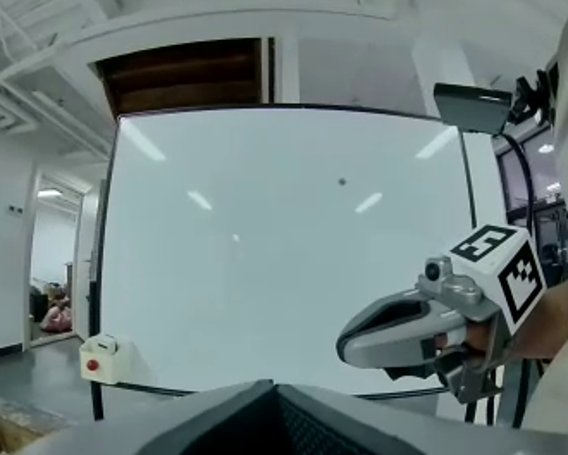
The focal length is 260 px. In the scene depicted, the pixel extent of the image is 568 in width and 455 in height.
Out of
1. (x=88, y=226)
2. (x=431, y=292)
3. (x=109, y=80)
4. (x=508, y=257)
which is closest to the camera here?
(x=508, y=257)

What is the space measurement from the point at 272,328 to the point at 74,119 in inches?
110.39

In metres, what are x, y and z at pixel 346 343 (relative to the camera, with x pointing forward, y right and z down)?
(0.197, 0.053, 0.095)

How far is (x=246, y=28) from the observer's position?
1.45m

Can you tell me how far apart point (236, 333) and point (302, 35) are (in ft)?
5.84

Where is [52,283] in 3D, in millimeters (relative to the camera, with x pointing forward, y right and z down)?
(3427, -3950, 858)

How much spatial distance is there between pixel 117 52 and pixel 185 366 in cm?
203.9

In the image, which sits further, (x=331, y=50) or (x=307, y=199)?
(x=331, y=50)

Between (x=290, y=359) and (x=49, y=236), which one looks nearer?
(x=290, y=359)

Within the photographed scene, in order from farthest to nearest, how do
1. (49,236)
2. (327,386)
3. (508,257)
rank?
1. (49,236)
2. (327,386)
3. (508,257)

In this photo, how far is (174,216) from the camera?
2.422 feet

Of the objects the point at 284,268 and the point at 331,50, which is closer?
the point at 284,268

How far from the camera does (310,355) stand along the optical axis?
2.197 ft

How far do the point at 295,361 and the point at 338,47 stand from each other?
1996 millimetres

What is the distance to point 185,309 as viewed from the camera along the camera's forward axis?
0.68 metres

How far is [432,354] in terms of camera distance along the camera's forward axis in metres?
0.18

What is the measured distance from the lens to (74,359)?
205.3 cm

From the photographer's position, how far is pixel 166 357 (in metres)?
0.65

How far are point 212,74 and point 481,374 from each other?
2275mm

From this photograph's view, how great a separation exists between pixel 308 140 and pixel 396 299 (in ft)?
2.18

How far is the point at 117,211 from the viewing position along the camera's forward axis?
0.73m

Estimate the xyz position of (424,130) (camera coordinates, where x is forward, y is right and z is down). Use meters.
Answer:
(0.823, 0.479, -0.341)

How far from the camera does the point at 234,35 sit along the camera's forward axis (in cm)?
149.8
